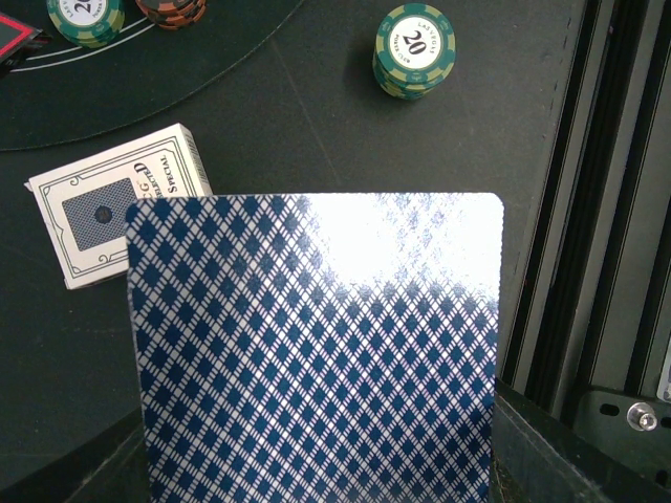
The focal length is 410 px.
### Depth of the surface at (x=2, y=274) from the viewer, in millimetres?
241

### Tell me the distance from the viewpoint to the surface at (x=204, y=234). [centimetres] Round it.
6

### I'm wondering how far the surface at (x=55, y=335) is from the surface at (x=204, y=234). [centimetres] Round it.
24

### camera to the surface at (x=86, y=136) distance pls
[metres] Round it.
0.24

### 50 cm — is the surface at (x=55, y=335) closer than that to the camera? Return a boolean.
true

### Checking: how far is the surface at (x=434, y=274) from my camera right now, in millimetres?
73

